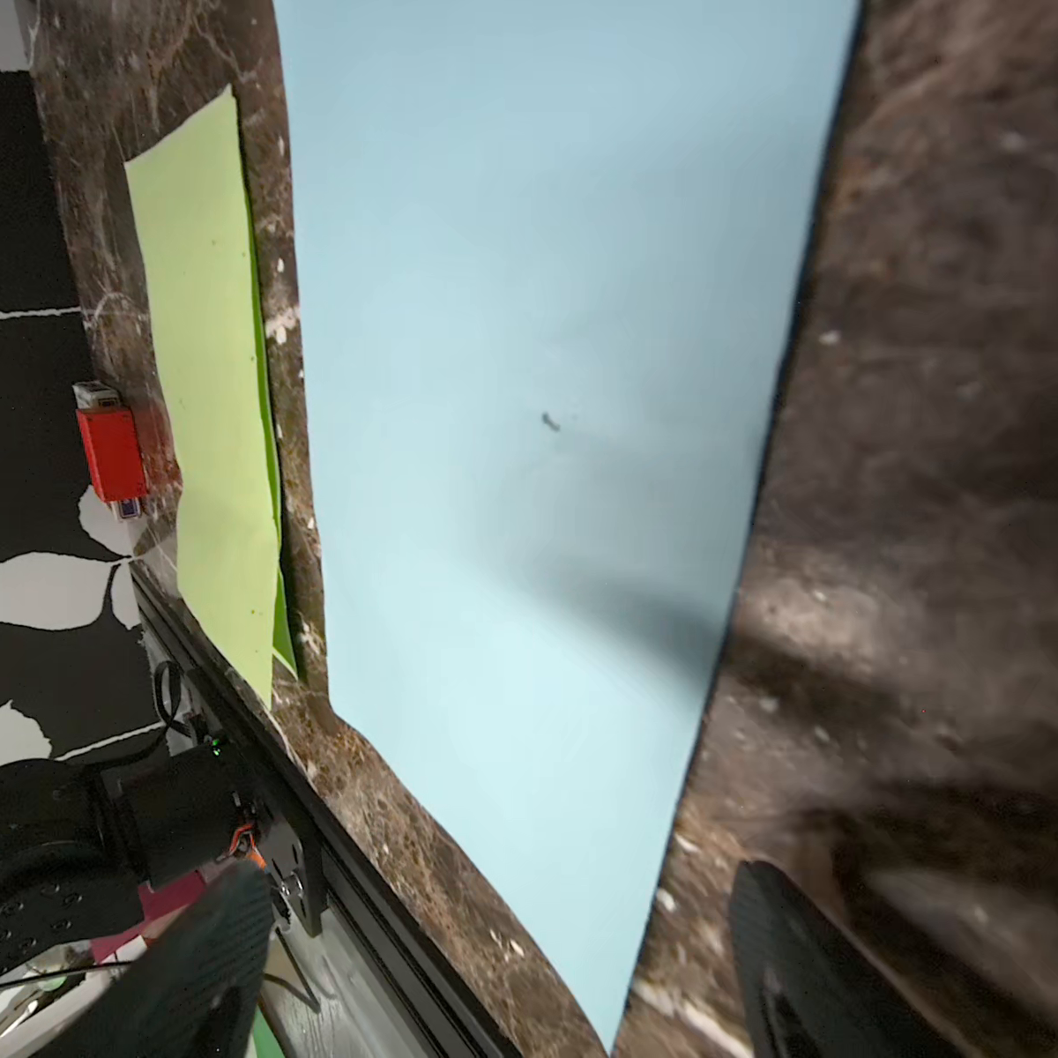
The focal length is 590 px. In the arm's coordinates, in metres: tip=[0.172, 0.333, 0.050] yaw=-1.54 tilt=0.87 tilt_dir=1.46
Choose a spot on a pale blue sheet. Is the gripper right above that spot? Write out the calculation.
Pale blue sheet: at (560, 167)
Where the gripper would land: (646, 771)
Offset right in the image ≈ -0.028 m
Offset up in the image ≈ 0.102 m
Image right, in the arm's axes = (cos(yaw), sin(yaw)) = (cos(-1.54), sin(-1.54)) = (0.031, -1.000)
Image up, in the arm's axes = (-sin(yaw), cos(yaw)) = (1.000, 0.031)
Move = offset right * image right + offset up * image up = -0.028 * (0.031, -1.000) + 0.102 * (1.000, 0.031) = (0.101, 0.031) m
Goal = tip + move = (0.172, 0.333) + (0.101, 0.031) = (0.273, 0.364) m
Distance to move = sqrt(0.101^2 + 0.031^2) = 0.106 m
Lined up (within 0.02 m)? 0.106 >= 0.02, so no
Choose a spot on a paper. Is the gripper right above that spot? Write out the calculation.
Paper: at (183, 178)
Where the gripper would land: (646, 771)
Offset right in the image ≈ -0.228 m
Offset up in the image ≈ 0.124 m
Image right, in the arm's axes = (cos(yaw), sin(yaw)) = (cos(-1.54), sin(-1.54)) = (0.031, -1.000)
Image up, in the arm's axes = (-sin(yaw), cos(yaw)) = (1.000, 0.031)
Move = offset right * image right + offset up * image up = -0.228 * (0.031, -1.000) + 0.124 * (1.000, 0.031) = (0.117, 0.232) m
Goal = tip + move = (0.172, 0.333) + (0.117, 0.232) = (0.289, 0.565) m
Distance to move = sqrt(0.117^2 + 0.232^2) = 0.260 m
Lined up (within 0.02 m)? 0.260 >= 0.02, so no
